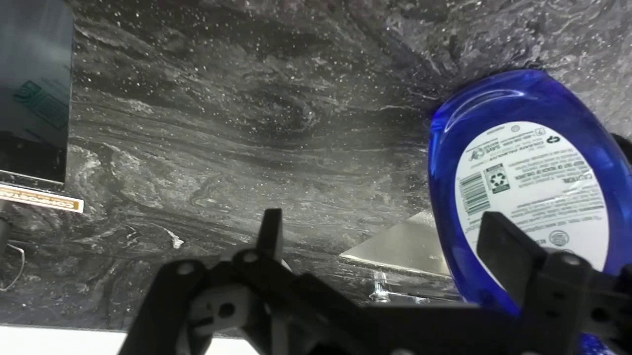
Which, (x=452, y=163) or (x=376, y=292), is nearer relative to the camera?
(x=452, y=163)

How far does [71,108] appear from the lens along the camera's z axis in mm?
267

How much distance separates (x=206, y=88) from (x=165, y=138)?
0.244ft

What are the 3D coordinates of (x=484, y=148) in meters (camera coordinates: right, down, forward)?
(0.107, -0.020, 0.231)

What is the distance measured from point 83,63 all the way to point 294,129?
0.149 metres

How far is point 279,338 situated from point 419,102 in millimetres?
217

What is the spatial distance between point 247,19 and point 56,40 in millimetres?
118

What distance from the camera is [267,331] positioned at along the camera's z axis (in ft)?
0.344

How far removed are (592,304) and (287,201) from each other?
31.4 centimetres

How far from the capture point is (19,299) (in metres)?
0.482

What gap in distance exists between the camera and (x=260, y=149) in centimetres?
31.7

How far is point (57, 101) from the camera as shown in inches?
10.37

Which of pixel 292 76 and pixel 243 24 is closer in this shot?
pixel 243 24

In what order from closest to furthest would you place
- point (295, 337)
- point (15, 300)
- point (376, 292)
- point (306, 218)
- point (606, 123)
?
point (295, 337) → point (606, 123) → point (306, 218) → point (15, 300) → point (376, 292)

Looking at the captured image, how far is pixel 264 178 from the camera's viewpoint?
0.359m

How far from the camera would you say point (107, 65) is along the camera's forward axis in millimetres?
235

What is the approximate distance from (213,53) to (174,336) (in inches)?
7.40

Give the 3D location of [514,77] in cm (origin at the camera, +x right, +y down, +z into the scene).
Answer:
(13.1, -6.8, 24.0)

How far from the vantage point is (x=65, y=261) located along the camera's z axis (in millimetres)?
509

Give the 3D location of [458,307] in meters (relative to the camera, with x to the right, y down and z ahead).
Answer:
(0.038, 0.034, 0.096)

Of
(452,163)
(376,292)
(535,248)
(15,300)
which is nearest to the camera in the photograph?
(535,248)

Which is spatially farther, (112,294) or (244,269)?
(112,294)

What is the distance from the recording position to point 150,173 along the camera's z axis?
0.345 metres
